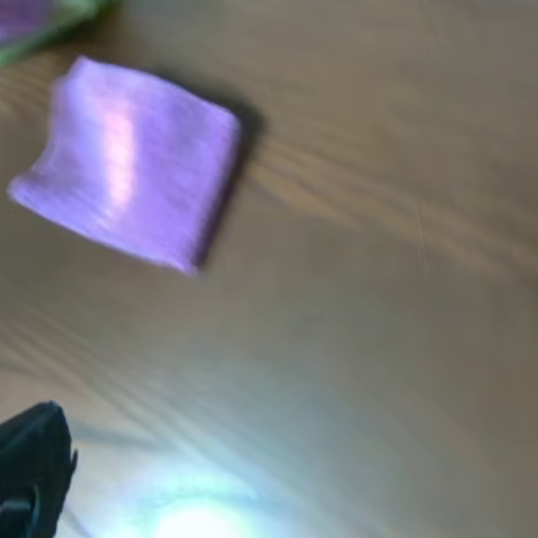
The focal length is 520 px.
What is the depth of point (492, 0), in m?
0.399
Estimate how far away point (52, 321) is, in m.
0.383
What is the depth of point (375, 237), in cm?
35.1
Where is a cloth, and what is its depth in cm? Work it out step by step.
Pixel: (127, 178)
Edge pixels: (98, 242), (159, 79)
Size in pixels = √((159 − 98)² + (242 − 79)²) = 174 px
Real size ≈ 12.0 cm
Distance from the camera = focal length × real size / size in pixels = 520 × 12.0 / 174 = 35.9 cm
